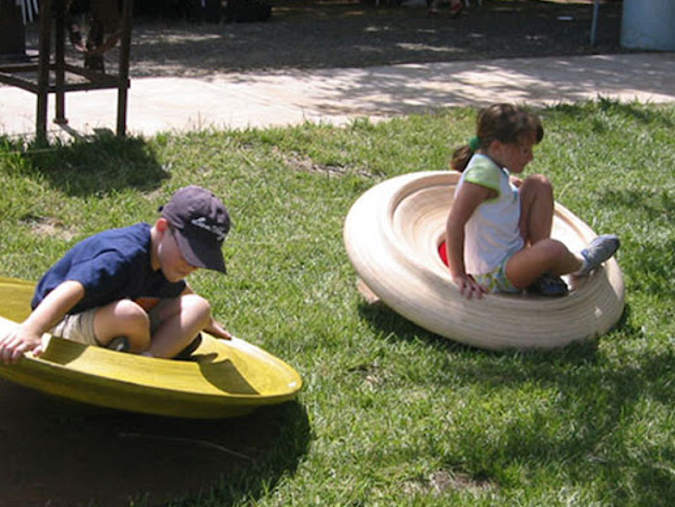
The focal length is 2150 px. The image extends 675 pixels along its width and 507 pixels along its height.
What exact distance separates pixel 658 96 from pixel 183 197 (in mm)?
12185

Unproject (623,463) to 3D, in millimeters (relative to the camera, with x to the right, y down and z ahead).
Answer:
(934, 684, 7046)

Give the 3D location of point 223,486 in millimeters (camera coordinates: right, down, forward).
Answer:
(-343, 705, 6504)

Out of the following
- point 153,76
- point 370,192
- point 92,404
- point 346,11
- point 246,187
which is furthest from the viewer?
point 346,11

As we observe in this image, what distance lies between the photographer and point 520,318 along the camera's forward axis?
28.3 feet

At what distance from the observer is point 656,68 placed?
21.4 metres

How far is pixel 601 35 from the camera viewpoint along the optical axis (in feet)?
86.6

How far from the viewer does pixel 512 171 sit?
906 cm

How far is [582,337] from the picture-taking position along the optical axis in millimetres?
8829

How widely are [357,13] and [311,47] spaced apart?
24.4ft

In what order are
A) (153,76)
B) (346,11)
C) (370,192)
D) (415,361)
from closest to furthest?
(415,361) → (370,192) → (153,76) → (346,11)

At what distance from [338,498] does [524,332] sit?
2269 mm

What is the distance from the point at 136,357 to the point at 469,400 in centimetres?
173

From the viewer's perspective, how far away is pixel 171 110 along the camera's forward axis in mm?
15155

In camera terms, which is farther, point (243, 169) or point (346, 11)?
point (346, 11)

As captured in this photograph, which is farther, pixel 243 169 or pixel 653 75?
pixel 653 75

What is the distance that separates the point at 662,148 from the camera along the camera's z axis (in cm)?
1508

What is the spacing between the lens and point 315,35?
81.5 feet

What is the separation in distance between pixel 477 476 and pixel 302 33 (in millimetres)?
18621

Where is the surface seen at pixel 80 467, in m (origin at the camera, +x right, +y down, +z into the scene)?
(-0.79, 0.66, 6.64)

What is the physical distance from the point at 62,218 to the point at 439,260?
233 centimetres

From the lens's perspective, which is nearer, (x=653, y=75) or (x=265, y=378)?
(x=265, y=378)

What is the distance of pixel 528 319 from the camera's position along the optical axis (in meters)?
8.63
